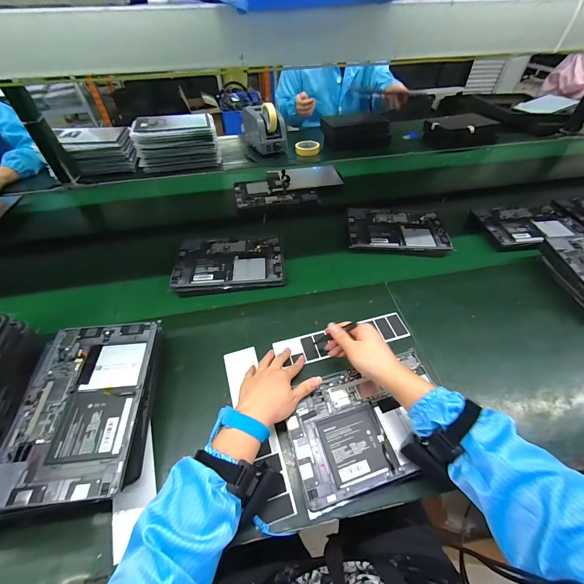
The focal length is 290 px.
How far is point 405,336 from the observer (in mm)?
567

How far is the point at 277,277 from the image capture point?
652 millimetres

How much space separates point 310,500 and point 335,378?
0.576ft

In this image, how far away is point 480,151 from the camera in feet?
3.666

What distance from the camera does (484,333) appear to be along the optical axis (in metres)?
0.574

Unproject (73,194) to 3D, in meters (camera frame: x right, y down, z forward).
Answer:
(-0.756, -0.338, 0.989)

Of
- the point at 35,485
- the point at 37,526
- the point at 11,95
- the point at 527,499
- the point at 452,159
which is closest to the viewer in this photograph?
the point at 527,499

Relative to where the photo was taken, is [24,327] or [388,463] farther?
[24,327]

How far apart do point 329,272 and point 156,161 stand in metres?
0.790

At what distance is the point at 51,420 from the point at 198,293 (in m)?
0.316

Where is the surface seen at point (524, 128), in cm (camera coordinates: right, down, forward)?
(100.8, -71.1, 124.3)

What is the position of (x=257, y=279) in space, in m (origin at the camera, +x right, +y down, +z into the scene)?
(-0.079, -0.027, 0.651)

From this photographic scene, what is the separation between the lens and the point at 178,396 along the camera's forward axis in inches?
19.70

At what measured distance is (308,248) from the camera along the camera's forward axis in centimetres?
80.8

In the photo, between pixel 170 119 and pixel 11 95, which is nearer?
pixel 11 95

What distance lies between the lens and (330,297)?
0.634 metres

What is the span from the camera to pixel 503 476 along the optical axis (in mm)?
302

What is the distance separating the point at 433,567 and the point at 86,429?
0.557 meters

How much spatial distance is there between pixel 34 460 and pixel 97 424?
0.076 metres

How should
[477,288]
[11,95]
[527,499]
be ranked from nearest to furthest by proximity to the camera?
[527,499]
[477,288]
[11,95]

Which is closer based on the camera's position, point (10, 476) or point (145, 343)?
point (10, 476)

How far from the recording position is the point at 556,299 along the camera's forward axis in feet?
2.092

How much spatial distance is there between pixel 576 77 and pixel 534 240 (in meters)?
1.538
